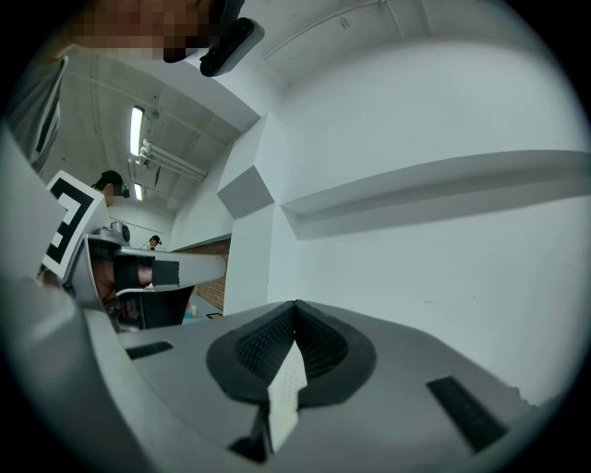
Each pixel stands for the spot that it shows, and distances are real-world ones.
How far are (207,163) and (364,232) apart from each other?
3011 mm

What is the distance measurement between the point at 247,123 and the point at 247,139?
192mm

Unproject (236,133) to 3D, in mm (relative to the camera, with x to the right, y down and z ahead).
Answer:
(-892, -1558, 1772)

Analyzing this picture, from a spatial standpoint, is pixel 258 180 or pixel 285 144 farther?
pixel 285 144

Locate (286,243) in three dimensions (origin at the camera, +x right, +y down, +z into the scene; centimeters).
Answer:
(-4.0, 4.1, 66.9)

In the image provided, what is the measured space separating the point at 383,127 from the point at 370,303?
0.700 metres

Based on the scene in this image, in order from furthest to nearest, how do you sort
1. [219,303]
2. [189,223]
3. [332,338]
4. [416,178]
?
[189,223] > [219,303] > [416,178] > [332,338]

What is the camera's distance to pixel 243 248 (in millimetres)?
722

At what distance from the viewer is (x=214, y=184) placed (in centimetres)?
168.3

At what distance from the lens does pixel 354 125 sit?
508 mm

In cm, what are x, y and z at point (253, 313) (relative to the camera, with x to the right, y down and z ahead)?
(-2.8, 5.4, 8.6)

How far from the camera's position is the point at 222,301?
1087 millimetres

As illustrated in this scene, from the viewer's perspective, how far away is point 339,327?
6.8 cm

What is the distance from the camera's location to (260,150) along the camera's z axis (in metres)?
0.619

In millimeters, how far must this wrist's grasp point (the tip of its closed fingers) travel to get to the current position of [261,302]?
511

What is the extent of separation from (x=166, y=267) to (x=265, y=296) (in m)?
0.509

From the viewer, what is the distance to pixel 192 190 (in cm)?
277.7

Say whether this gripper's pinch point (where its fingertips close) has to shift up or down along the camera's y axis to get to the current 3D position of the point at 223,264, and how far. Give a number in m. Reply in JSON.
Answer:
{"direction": "up", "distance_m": 0.022}

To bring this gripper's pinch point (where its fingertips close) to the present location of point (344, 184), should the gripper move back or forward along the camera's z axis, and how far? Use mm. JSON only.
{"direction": "forward", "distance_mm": 375}

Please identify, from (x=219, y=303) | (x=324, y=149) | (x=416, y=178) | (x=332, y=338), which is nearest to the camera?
(x=332, y=338)

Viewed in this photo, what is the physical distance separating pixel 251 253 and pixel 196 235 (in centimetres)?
145.4

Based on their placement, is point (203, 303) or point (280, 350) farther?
point (203, 303)

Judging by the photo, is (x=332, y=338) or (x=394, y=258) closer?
(x=332, y=338)

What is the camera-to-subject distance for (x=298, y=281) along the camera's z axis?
0.678 m

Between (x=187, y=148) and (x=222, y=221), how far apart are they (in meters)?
2.091

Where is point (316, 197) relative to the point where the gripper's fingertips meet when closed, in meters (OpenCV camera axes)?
(0.098, -0.215, 0.477)

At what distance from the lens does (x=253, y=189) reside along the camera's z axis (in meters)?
0.663
